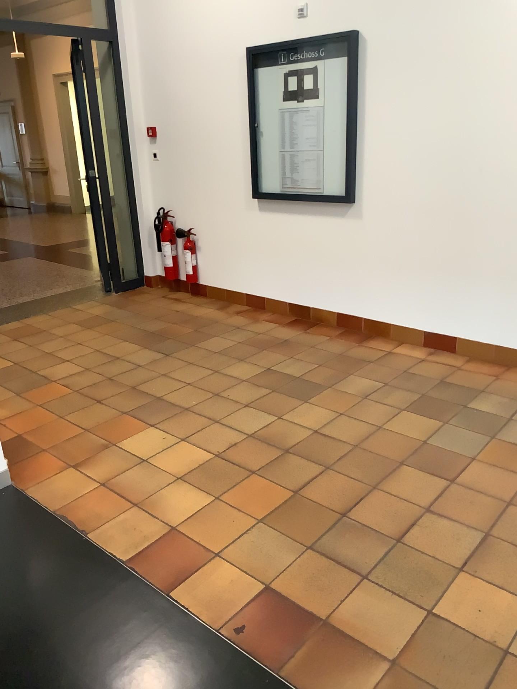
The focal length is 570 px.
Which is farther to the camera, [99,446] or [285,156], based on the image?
[285,156]

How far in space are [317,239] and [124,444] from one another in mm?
2372

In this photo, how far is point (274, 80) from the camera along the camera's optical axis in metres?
4.37

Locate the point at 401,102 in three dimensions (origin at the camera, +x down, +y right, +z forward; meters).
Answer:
(-1.55, 0.95, 3.77)

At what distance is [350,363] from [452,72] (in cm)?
192

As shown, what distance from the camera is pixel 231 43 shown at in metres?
4.53

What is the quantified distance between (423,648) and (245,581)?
2.05 feet

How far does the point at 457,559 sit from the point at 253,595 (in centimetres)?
76

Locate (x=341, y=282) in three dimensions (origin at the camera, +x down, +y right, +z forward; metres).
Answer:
(-0.43, 0.67, 4.51)

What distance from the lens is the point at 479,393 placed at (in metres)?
3.40

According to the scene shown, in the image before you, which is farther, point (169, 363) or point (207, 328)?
point (207, 328)

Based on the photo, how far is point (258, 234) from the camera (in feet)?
16.1

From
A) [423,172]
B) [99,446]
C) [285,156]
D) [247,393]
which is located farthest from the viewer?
[285,156]

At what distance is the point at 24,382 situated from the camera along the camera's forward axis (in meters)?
3.74

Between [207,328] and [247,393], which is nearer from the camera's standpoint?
[247,393]

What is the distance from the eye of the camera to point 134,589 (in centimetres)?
202

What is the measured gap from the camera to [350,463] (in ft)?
8.98

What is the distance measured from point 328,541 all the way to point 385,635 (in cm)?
46

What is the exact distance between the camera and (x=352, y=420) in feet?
10.3

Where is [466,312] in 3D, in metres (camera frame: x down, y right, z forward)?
(-0.17, 1.43, 3.92)

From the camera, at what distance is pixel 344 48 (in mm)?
3910

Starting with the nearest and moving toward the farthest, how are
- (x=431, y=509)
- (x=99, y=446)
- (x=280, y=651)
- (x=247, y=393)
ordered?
(x=280, y=651) → (x=431, y=509) → (x=99, y=446) → (x=247, y=393)

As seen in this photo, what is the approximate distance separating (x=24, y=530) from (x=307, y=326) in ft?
9.17
